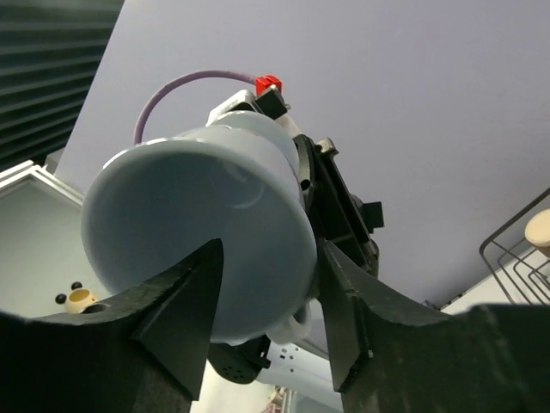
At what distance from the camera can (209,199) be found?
0.569 feet

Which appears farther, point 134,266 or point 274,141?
point 274,141

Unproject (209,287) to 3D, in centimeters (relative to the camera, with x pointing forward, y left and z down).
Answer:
(12.2, 2.6, 3.0)

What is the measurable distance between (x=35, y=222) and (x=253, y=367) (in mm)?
2608

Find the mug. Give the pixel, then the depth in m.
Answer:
(198, 232), 0.167 m

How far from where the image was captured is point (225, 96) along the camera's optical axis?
618mm

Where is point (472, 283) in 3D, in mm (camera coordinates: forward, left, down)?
(740, -420, 174)

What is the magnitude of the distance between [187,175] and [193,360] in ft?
0.284

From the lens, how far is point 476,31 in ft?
1.716

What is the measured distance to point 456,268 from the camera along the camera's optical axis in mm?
730

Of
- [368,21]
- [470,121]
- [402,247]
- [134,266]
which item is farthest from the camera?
[402,247]

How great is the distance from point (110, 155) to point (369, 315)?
779mm

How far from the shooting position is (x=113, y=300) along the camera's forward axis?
0.266 feet

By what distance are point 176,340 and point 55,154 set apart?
15.828 feet

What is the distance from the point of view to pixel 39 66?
299.7cm

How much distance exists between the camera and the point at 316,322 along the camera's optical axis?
83.8 cm

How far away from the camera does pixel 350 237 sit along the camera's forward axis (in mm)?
222

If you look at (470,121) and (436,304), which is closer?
(470,121)
